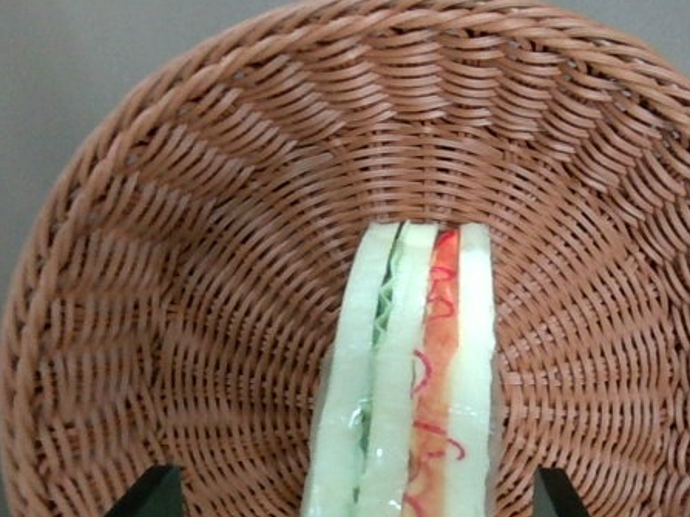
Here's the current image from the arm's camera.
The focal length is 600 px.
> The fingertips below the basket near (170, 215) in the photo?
yes
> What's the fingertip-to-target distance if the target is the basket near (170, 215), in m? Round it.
0.13
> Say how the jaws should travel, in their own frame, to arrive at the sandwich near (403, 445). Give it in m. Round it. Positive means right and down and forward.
(0.01, -0.01, 0.00)
